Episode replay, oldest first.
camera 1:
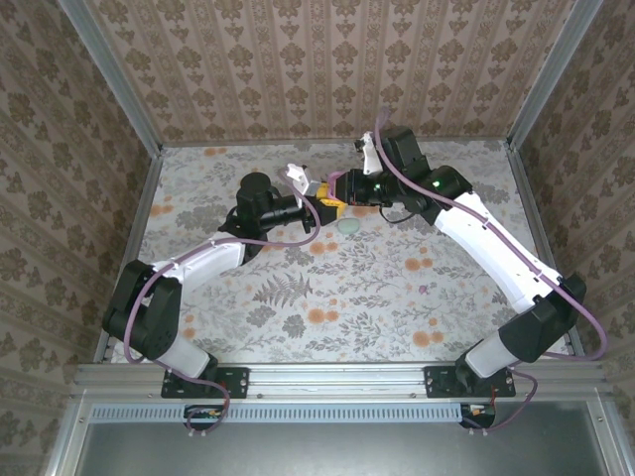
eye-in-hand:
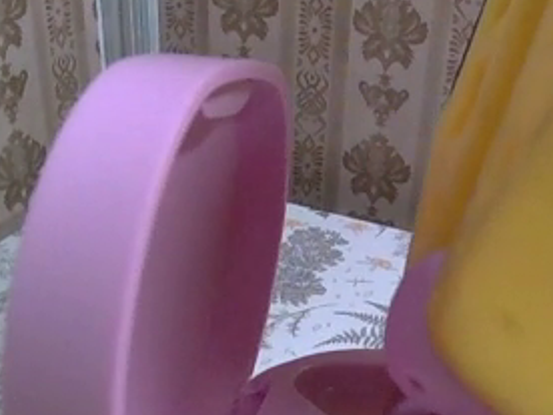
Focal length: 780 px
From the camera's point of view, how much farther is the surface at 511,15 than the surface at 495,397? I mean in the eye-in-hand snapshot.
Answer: Approx. 2.2 centimeters.
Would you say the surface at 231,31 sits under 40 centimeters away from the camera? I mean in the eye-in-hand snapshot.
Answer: No.
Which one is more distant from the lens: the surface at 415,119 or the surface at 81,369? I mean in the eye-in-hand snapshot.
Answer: The surface at 415,119.
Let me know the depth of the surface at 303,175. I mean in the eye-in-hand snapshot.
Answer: Approx. 78.8 centimeters.
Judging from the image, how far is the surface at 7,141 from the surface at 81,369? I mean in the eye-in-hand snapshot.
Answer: Approx. 68.6 centimeters.
